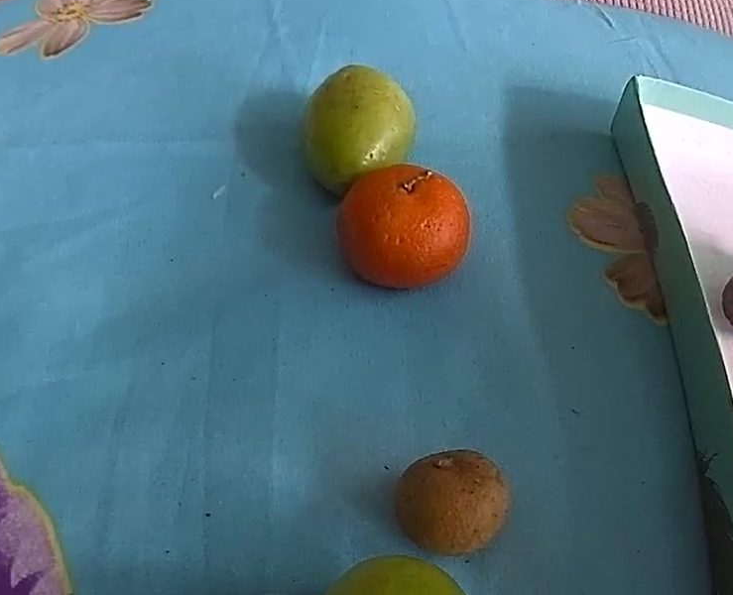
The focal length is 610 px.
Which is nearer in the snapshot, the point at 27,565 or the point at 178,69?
the point at 27,565

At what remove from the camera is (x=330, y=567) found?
0.428 ft

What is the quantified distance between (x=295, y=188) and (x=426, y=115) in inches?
2.56

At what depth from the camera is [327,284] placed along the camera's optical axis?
0.182m

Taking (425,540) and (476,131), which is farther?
(476,131)

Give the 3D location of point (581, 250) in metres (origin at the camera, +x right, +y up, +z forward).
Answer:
(0.072, 0.018, 0.199)

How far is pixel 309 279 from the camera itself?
0.183 meters

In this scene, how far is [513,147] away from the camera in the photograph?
0.747ft

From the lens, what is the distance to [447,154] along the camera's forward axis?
0.221 m

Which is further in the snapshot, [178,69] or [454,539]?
[178,69]

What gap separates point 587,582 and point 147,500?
4.43 inches

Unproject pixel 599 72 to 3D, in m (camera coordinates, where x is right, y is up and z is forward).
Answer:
(0.109, 0.115, 0.269)

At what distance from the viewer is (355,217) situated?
0.171 m

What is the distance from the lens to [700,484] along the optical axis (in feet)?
0.485

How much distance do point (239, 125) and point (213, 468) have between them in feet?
0.442

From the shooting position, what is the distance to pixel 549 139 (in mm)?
233

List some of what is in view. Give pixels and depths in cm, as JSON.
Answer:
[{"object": "small brown fruit", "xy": [453, 502], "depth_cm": 12.4}, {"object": "orange", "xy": [404, 224], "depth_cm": 16.6}]

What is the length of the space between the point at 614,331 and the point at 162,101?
0.190m
